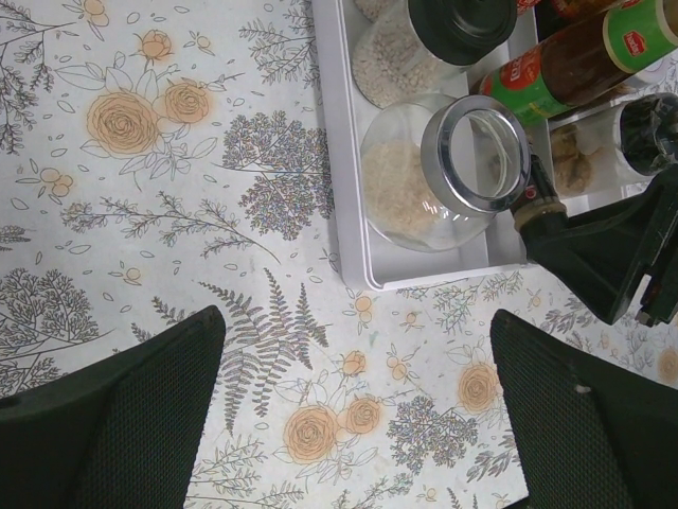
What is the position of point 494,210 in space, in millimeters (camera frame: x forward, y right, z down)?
(255, 89, -25)

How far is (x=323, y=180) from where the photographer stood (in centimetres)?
33.5

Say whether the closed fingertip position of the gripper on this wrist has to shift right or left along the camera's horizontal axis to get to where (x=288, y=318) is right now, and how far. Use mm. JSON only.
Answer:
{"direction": "left", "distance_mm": 41}

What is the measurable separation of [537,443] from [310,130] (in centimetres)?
27.2

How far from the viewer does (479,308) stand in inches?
14.95

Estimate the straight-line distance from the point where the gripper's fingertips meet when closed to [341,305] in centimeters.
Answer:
18.6

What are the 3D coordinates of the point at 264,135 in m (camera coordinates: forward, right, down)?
(0.320, -0.051, -0.082)

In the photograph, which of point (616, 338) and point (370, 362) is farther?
point (616, 338)

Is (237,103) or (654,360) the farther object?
(654,360)

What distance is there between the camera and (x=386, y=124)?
0.292m

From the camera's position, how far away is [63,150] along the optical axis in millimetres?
275

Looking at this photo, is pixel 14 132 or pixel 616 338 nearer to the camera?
pixel 14 132

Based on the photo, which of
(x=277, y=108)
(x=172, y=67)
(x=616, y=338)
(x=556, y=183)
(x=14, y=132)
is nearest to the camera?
(x=14, y=132)

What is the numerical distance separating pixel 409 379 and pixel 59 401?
0.302 meters

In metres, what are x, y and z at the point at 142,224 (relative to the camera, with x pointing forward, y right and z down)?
(0.289, -0.121, -0.019)

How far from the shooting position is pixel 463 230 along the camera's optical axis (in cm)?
28.1

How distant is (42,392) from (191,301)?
21.7 centimetres

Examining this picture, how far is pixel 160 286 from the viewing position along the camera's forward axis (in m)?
0.290

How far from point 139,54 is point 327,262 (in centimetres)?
18.0

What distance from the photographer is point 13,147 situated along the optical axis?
0.266 meters

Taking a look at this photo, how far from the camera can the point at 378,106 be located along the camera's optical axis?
34.8 cm

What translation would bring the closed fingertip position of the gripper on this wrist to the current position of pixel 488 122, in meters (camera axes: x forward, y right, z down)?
(0.112, 0.081, -0.097)

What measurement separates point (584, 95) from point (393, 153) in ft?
0.463

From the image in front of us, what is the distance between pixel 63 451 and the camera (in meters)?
0.070

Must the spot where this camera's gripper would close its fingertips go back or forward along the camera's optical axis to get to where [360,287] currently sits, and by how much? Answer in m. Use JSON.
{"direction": "forward", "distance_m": 0.164}

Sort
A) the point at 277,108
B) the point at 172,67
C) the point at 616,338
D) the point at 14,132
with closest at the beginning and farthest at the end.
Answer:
1. the point at 14,132
2. the point at 172,67
3. the point at 277,108
4. the point at 616,338

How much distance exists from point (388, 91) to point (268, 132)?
0.295 ft
